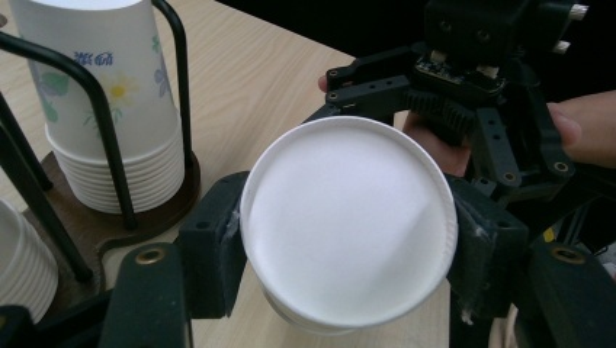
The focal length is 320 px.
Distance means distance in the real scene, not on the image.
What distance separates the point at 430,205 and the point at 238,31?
435mm

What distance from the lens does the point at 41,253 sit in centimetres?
15.8

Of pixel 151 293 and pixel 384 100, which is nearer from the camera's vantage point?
pixel 151 293

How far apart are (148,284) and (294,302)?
32mm

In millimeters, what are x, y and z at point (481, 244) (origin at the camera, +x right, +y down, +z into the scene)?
(40, 16, 72)

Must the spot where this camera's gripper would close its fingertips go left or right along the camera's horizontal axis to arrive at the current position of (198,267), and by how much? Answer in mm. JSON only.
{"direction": "left", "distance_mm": 34}

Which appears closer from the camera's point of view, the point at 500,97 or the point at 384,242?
the point at 384,242

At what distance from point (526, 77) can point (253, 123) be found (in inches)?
9.06

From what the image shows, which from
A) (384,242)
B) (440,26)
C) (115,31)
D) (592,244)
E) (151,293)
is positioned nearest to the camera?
(151,293)

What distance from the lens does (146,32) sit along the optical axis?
0.147 metres

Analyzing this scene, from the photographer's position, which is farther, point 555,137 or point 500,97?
point 500,97

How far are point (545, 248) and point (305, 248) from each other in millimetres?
53

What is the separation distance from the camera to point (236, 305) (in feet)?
0.659

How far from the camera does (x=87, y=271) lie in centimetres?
17.6

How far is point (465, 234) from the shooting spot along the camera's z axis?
7.8cm

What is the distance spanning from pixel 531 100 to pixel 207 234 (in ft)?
0.555

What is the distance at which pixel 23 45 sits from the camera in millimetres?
115

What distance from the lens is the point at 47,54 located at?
11.7 centimetres

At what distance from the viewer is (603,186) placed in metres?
0.337

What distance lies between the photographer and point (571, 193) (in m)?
0.370

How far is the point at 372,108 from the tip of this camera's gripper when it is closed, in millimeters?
89

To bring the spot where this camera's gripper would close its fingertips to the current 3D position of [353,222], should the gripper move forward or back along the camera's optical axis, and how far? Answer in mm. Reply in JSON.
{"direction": "back", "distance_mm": 32}

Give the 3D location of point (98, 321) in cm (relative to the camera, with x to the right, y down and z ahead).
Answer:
(-4.3, 3.0, 6.4)

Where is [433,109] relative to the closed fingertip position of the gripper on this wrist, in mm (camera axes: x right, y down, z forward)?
(63, -45, 68)

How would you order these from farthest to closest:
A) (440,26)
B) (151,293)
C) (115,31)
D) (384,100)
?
(384,100)
(440,26)
(115,31)
(151,293)

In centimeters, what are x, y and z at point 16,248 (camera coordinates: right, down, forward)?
(-12.8, 3.3, 13.8)

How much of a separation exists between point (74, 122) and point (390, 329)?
0.226 meters
